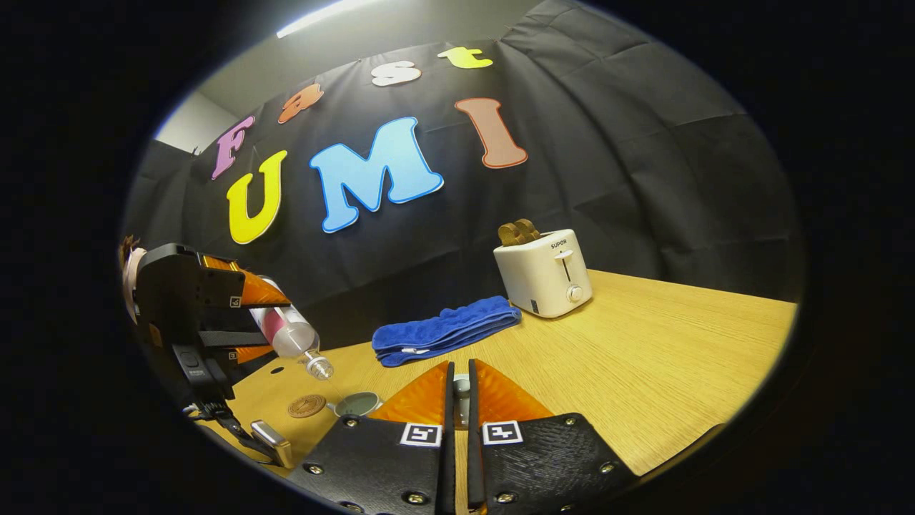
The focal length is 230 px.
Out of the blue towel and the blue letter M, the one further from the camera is the blue letter M.
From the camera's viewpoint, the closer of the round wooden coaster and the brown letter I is the round wooden coaster.
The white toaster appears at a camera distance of 380 millimeters.
